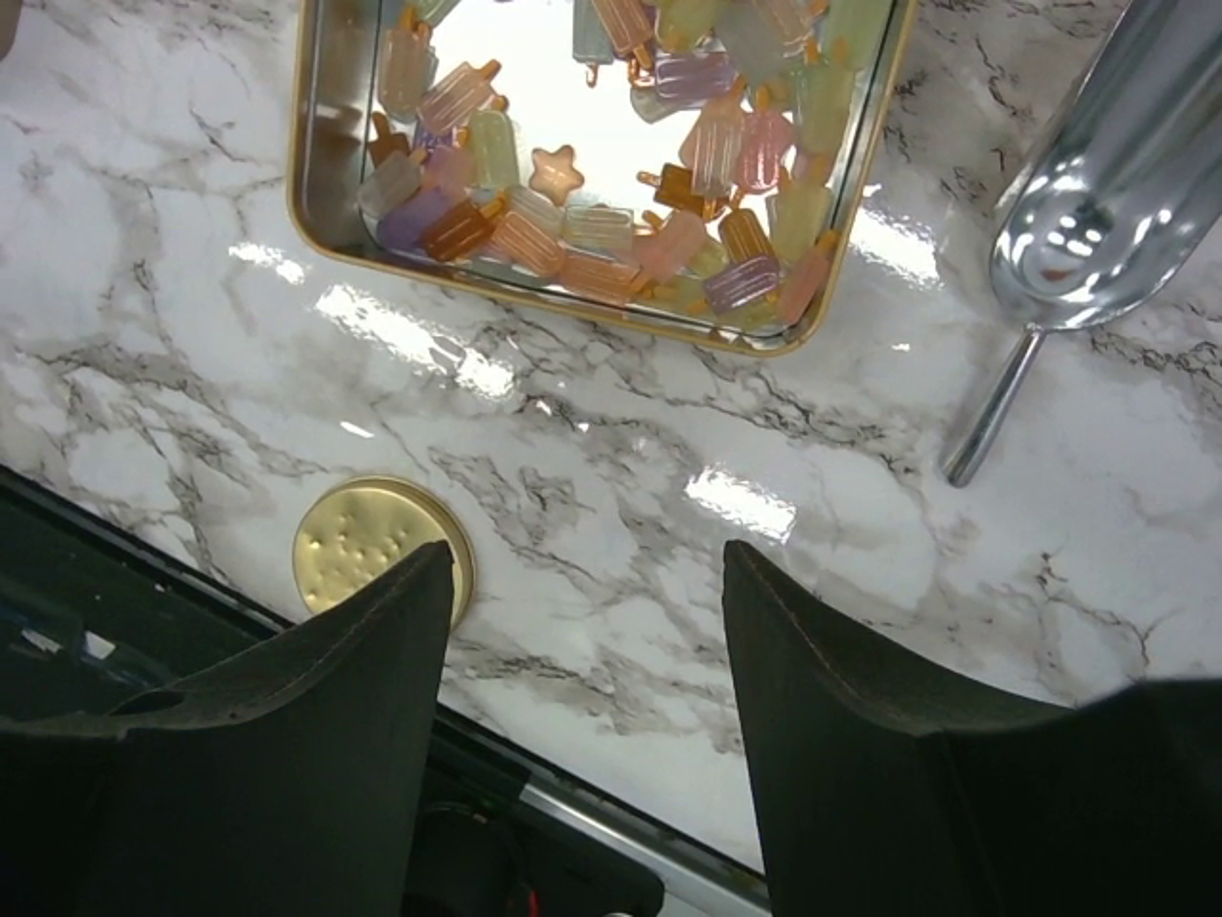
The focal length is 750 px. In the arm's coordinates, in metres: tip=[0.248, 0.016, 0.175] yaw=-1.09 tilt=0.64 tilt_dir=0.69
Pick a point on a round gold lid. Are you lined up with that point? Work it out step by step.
Round gold lid: pixel (367, 524)
Going straight down, the gripper lands at: (664, 414)
Error right in the image ≈ -0.130 m
Error up in the image ≈ -0.050 m
Image right, in the arm's axes = (cos(yaw), sin(yaw)) = (cos(-1.09), sin(-1.09)) = (0.462, -0.887)
Image up, in the arm's axes = (-sin(yaw), cos(yaw)) = (0.887, 0.462)
Move = error right · image right + error up · image up = -0.130 · (0.462, -0.887) + (-0.050) · (0.887, 0.462) = (-0.104, 0.092) m
Target = tip + move = (0.248, 0.016) + (-0.104, 0.092) = (0.144, 0.108) m
Distance to move = √((-0.104)² + 0.092²) = 0.139 m
Lined up (within 0.02 m)? 0.139 ≥ 0.02, so no
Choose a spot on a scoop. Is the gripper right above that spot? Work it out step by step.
Scoop: pixel (1114, 201)
Going straight down, the gripper lands at: (664, 414)
Error right in the image ≈ 0.145 m
Error up in the image ≈ 0.077 m
Image right, in the arm's axes = (cos(yaw), sin(yaw)) = (cos(-1.09), sin(-1.09)) = (0.462, -0.887)
Image up, in the arm's axes = (-sin(yaw), cos(yaw)) = (0.887, 0.462)
Move = error right · image right + error up · image up = 0.145 · (0.462, -0.887) + 0.077 · (0.887, 0.462) = (0.135, -0.093) m
Target = tip + move = (0.248, 0.016) + (0.135, -0.093) = (0.383, -0.077) m
Distance to move = √(0.135² + (-0.093)²) = 0.164 m
Lined up (within 0.02 m)? 0.164 ≥ 0.02, so no
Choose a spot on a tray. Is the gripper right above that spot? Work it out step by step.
Tray: pixel (558, 109)
Going straight down, the gripper lands at: (664, 414)
Error right in the image ≈ -0.038 m
Error up in the image ≈ 0.115 m
Image right, in the arm's axes = (cos(yaw), sin(yaw)) = (cos(-1.09), sin(-1.09)) = (0.462, -0.887)
Image up, in the arm's axes = (-sin(yaw), cos(yaw)) = (0.887, 0.462)
Move = error right · image right + error up · image up = -0.038 · (0.462, -0.887) + 0.115 · (0.887, 0.462) = (0.084, 0.087) m
Target = tip + move = (0.248, 0.016) + (0.084, 0.087) = (0.332, 0.103) m
Distance to move = √(0.084² + 0.087²) = 0.121 m
Lined up (within 0.02 m)? 0.121 ≥ 0.02, so no
